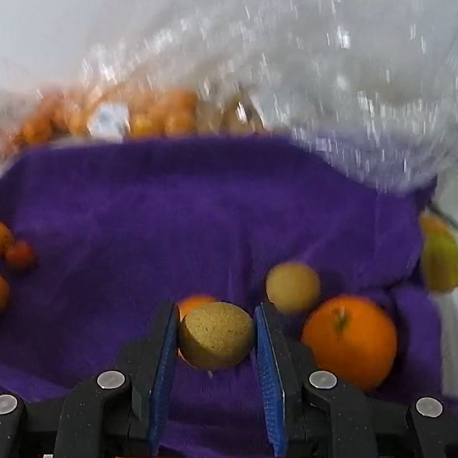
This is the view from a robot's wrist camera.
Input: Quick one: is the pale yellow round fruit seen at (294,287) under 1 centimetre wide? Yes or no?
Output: No
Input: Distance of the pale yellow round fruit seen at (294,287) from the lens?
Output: Approximately 16.3 centimetres
